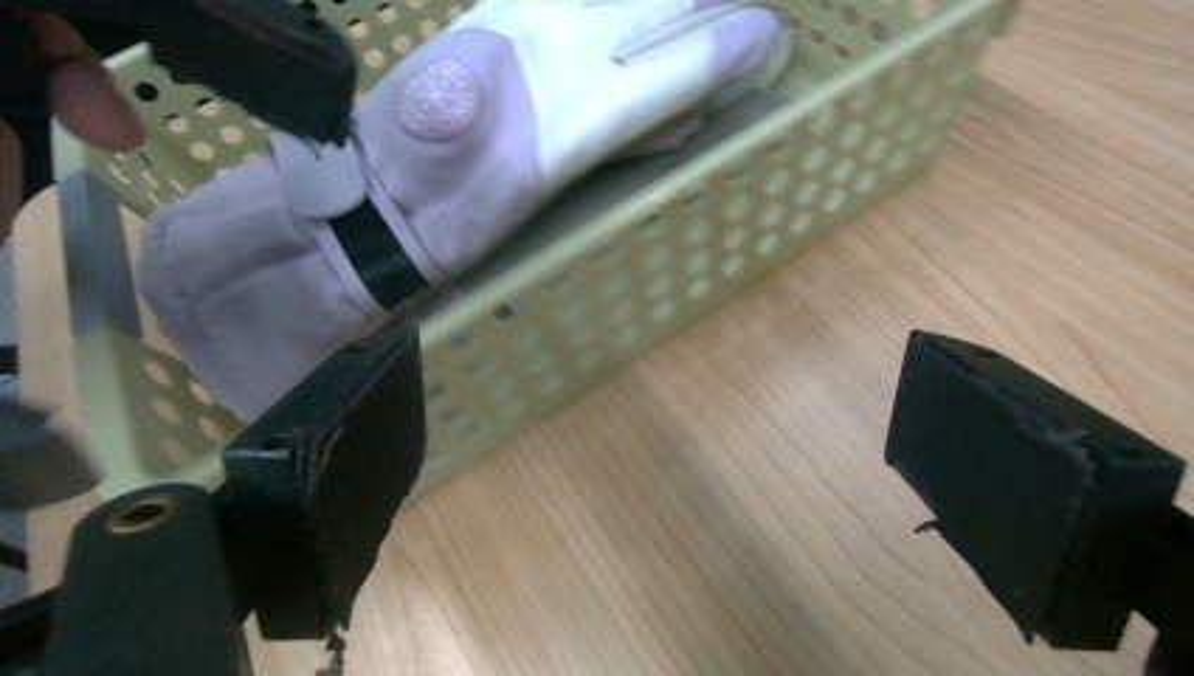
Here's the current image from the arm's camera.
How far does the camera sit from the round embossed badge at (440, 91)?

Roughly 8.0 inches.

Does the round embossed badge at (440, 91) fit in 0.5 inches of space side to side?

no

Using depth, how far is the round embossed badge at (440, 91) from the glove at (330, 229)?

Approximately 2.3 inches.

